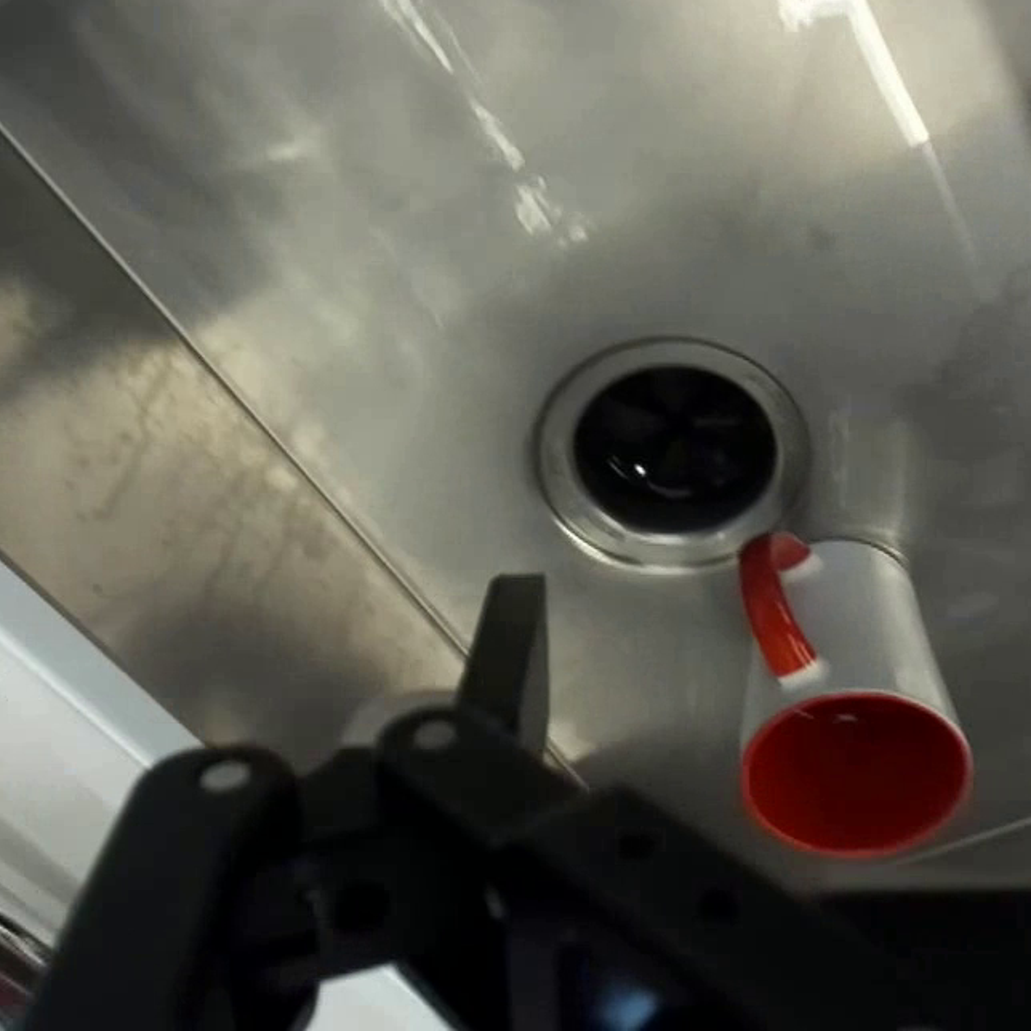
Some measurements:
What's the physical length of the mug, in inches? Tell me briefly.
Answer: It measures roughly 5.1 in.
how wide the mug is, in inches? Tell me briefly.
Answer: Maybe 2.9 in.
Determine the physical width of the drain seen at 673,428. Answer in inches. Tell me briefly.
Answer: Looks like 4.4 in.
